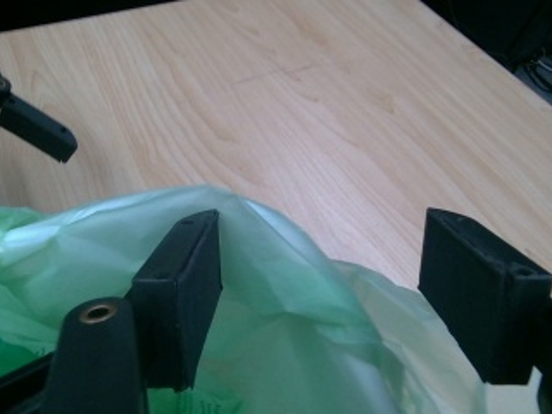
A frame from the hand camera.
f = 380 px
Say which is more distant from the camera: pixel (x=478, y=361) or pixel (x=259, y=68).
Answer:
pixel (x=259, y=68)
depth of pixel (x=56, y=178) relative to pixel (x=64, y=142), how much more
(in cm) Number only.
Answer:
7.2
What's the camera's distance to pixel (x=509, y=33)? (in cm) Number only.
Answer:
131.3
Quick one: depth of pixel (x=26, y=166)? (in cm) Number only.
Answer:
29.4
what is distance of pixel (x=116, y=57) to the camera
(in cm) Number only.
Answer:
37.2
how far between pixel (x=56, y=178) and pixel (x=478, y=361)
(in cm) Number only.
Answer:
30.5
